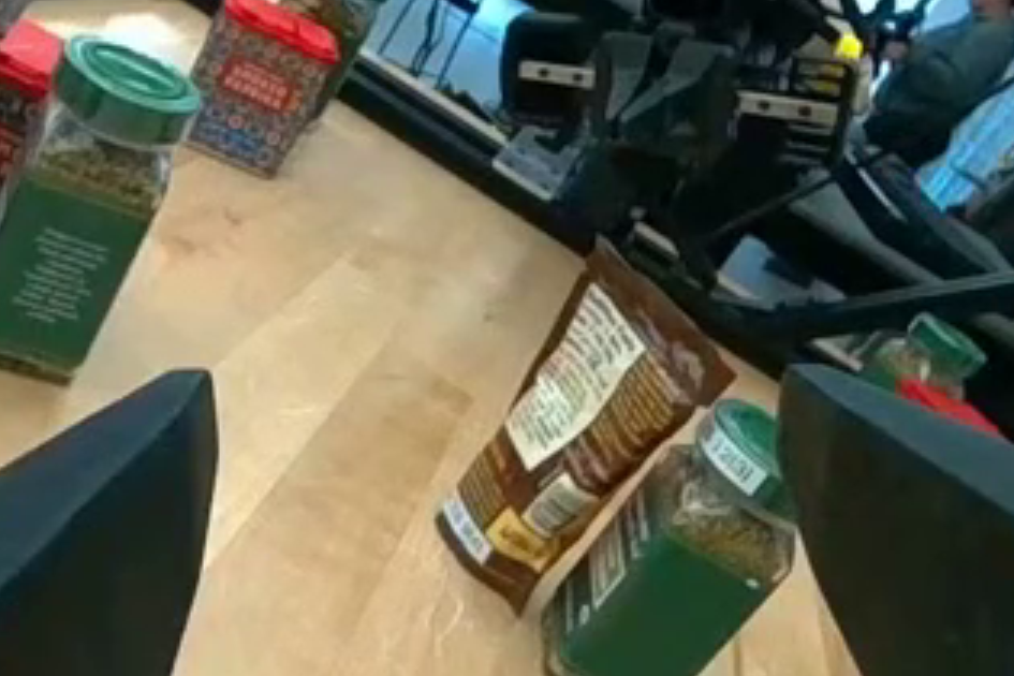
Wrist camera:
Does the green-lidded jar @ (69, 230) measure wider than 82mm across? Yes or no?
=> no
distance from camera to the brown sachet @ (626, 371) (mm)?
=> Around 343mm.
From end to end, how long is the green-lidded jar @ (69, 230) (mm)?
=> I make the green-lidded jar @ (69, 230) about 109mm.
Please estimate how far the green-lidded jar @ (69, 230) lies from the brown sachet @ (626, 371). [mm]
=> 183mm or so.
